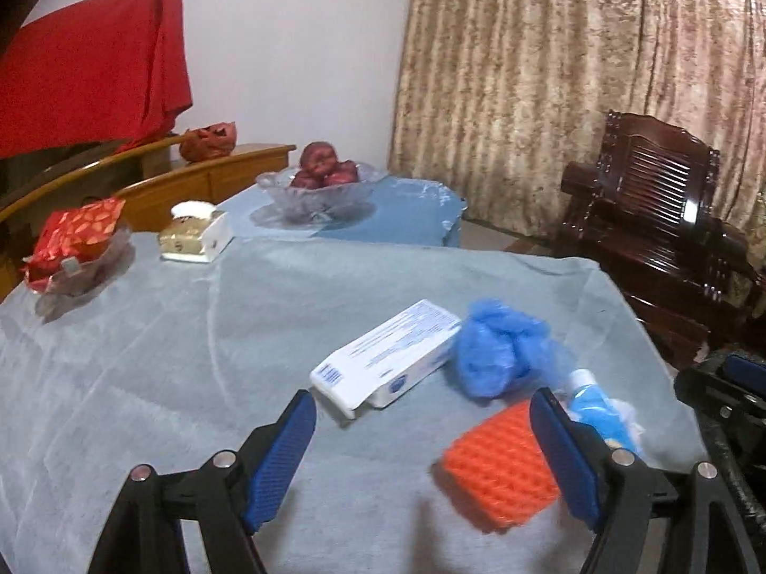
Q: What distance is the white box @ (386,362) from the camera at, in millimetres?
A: Estimated at 241 millimetres.
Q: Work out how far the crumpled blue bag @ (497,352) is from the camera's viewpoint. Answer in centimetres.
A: Looks like 24.8 centimetres.
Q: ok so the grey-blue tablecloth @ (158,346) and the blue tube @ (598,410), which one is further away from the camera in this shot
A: It would be the grey-blue tablecloth.
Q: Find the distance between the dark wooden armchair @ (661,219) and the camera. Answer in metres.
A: Around 1.316 metres.
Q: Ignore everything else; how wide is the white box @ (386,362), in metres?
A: Close to 0.058 metres.
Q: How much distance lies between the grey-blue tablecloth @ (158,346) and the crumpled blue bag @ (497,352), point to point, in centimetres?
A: Looks like 34.3 centimetres.
